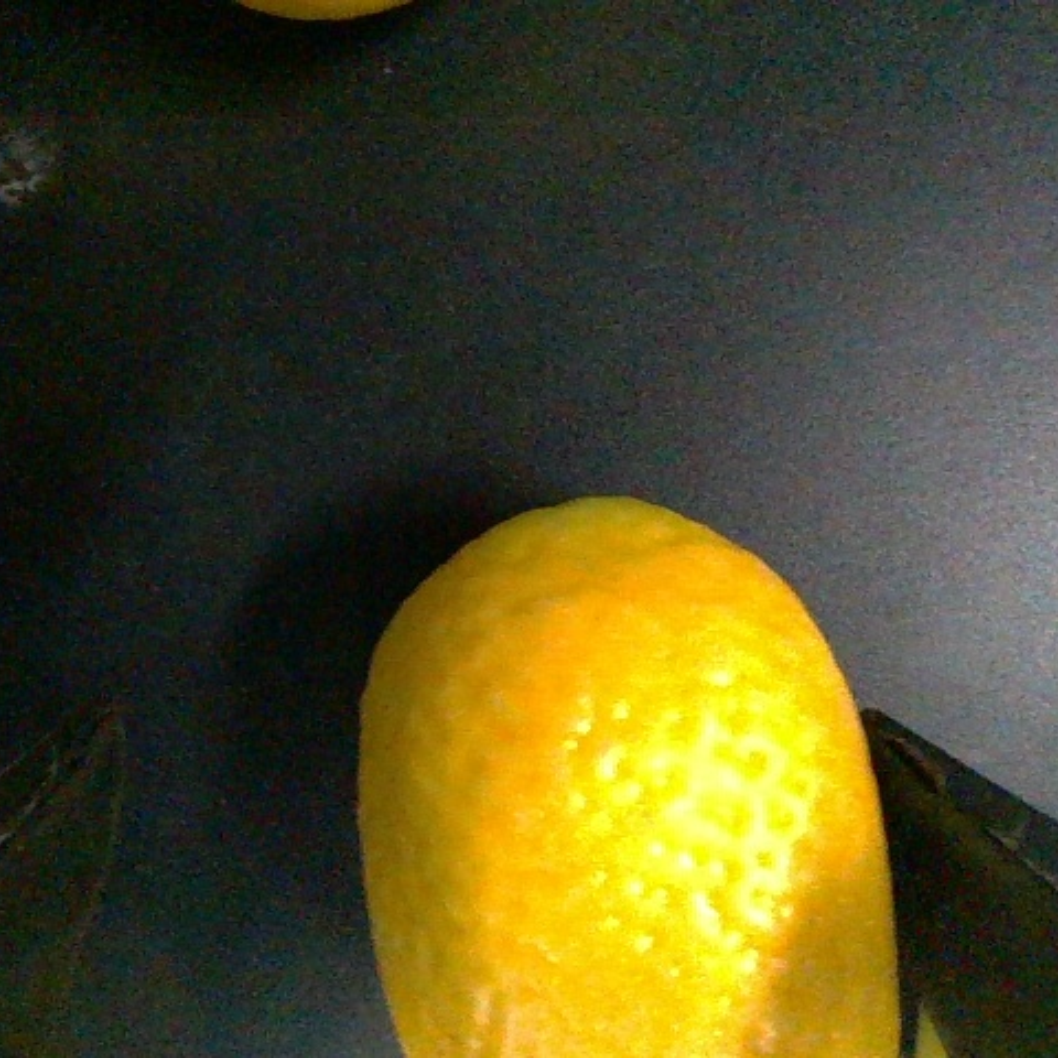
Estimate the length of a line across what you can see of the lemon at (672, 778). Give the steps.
True span ≈ 4.8 cm
Edge pixels: (360, 778), (871, 778)
Span in the image = 871 − 360 = 511 px
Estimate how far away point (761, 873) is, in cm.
7.3
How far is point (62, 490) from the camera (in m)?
0.144
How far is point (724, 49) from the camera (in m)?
0.126
